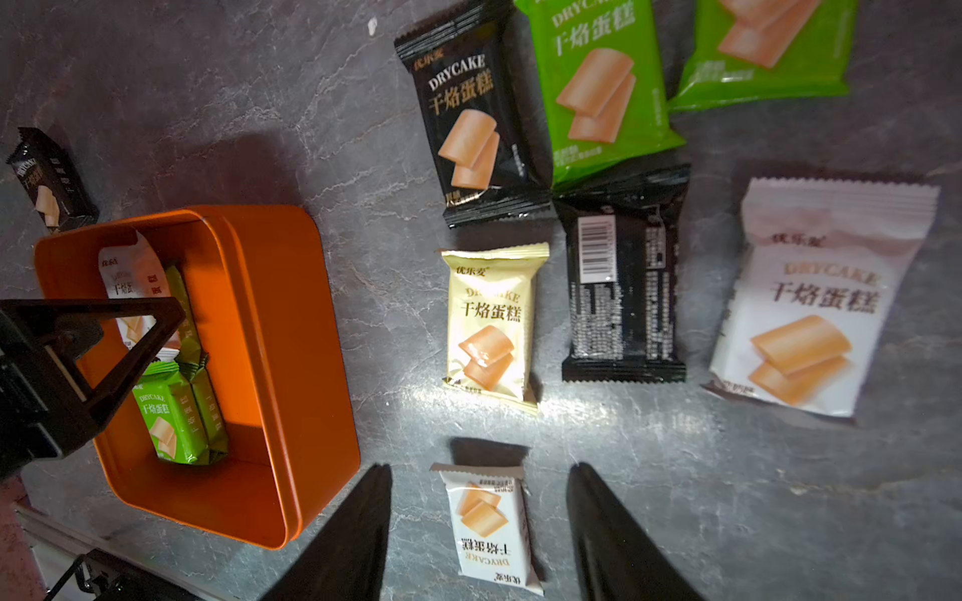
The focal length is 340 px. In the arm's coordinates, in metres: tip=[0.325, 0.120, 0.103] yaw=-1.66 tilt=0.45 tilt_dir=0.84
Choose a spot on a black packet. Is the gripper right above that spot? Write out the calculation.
Black packet: pixel (619, 218)
Going straight down, the gripper lands at: (539, 362)
Error right in the picture ≈ 0.033 m
Error up in the picture ≈ 0.069 m
Picture right, in the arm's axes = (cos(yaw), sin(yaw)) = (cos(-1.66), sin(-1.66)) = (-0.089, -0.996)
Picture up, in the arm's axes = (-sin(yaw), cos(yaw)) = (0.996, -0.089)
Move = error right × picture right + error up × picture up = 0.033 × (-0.089, -0.996) + 0.069 × (0.996, -0.089) = (0.066, -0.039) m
Goal = tip + move = (0.325, 0.120) + (0.066, -0.039) = (0.391, 0.081) m
Length of the move = √(0.066² + (-0.039)²) = 0.077 m
Lined up (within 0.02 m)? 0.077 ≥ 0.02, so no
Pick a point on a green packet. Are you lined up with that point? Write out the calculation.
Green packet: pixel (596, 44)
Going straight down, the gripper lands at: (539, 362)
Error right in the picture ≈ 0.019 m
Error up in the picture ≈ 0.130 m
Picture right, in the arm's axes = (cos(yaw), sin(yaw)) = (cos(-1.66), sin(-1.66)) = (-0.089, -0.996)
Picture up, in the arm's axes = (-sin(yaw), cos(yaw)) = (0.996, -0.089)
Move = error right × picture right + error up × picture up = 0.019 × (-0.089, -0.996) + 0.130 × (0.996, -0.089) = (0.128, -0.030) m
Goal = tip + move = (0.325, 0.120) + (0.128, -0.030) = (0.453, 0.090) m
Length of the move = √(0.128² + (-0.030)²) = 0.131 m
Lined up (within 0.02 m)? 0.131 ≥ 0.02, so no
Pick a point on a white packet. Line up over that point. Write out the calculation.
White packet: pixel (833, 236)
Going straight down, the gripper lands at: (539, 362)
Error right in the picture ≈ 0.105 m
Error up in the picture ≈ 0.064 m
Picture right, in the arm's axes = (cos(yaw), sin(yaw)) = (cos(-1.66), sin(-1.66)) = (-0.089, -0.996)
Picture up, in the arm's axes = (-sin(yaw), cos(yaw)) = (0.996, -0.089)
Move = error right × picture right + error up × picture up = 0.105 × (-0.089, -0.996) + 0.064 × (0.996, -0.089) = (0.054, -0.110) m
Goal = tip + move = (0.325, 0.120) + (0.054, -0.110) = (0.379, 0.010) m
Length of the move = √(0.054² + (-0.110)²) = 0.123 m
Lined up before moving (within 0.02 m)? 0.123 ≥ 0.02, so no
